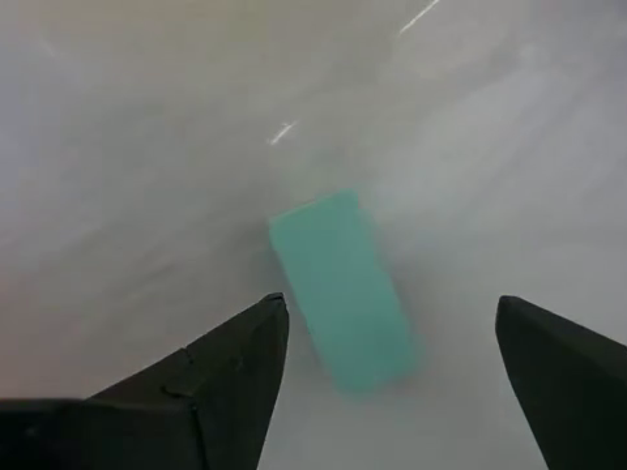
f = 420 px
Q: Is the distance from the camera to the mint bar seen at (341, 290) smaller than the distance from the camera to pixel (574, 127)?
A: Yes
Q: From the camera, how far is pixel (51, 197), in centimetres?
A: 13.4 cm.
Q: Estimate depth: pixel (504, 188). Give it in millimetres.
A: The depth is 151 mm.
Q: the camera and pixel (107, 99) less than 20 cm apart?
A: Yes
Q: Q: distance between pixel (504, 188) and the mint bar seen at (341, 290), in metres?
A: Estimated: 0.075 m.
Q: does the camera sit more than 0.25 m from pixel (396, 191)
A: No
